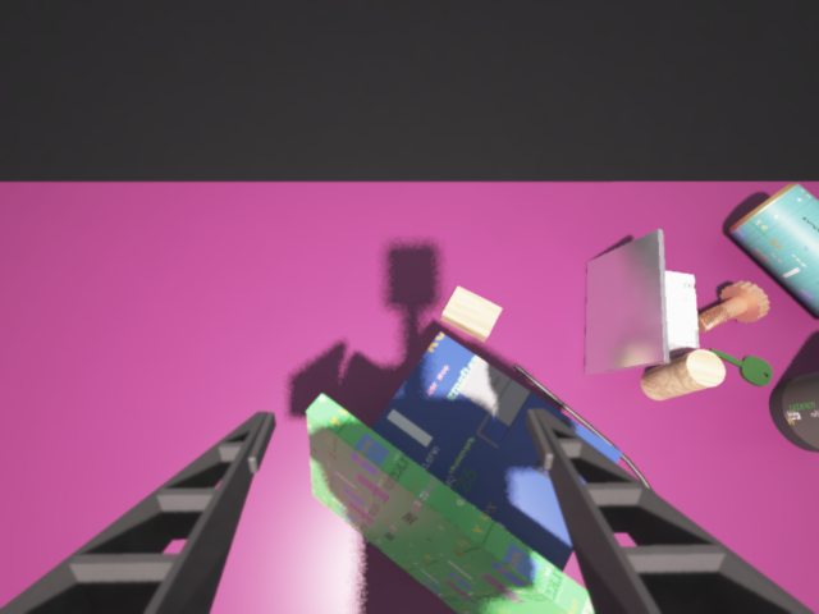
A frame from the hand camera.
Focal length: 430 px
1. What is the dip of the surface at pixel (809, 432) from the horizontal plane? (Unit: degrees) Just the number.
90
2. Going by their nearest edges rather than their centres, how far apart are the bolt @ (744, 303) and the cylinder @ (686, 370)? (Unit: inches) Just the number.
1.8
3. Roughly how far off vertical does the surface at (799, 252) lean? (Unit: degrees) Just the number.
30
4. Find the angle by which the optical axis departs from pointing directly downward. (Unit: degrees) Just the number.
21
